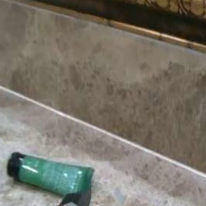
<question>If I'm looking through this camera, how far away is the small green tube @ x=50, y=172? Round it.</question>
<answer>0.30 m</answer>
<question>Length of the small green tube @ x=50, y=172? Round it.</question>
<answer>0.10 m</answer>
